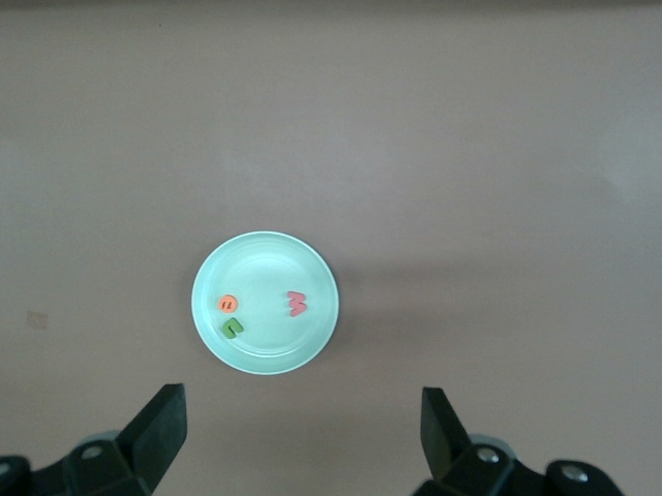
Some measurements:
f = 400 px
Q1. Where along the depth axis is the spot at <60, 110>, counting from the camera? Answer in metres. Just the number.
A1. 0.539

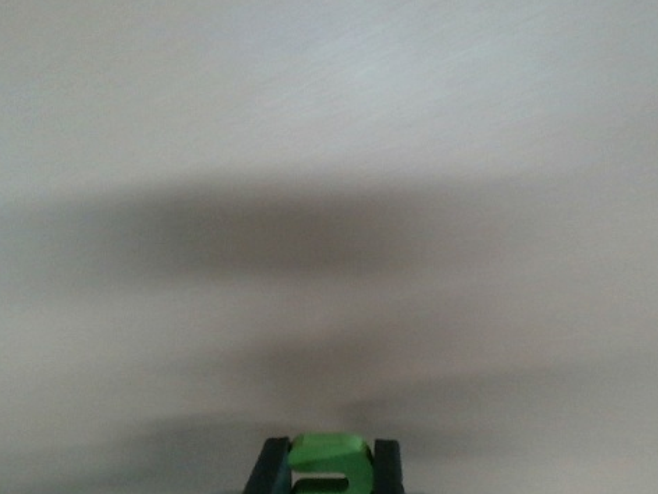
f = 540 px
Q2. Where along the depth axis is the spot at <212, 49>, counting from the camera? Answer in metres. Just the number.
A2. 0.159

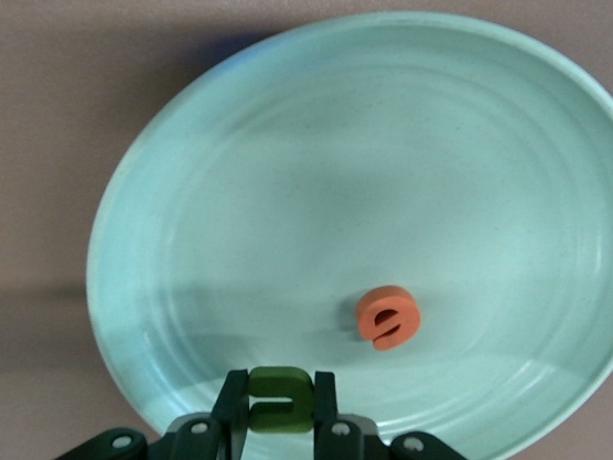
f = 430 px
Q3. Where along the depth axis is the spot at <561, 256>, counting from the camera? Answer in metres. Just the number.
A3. 0.163

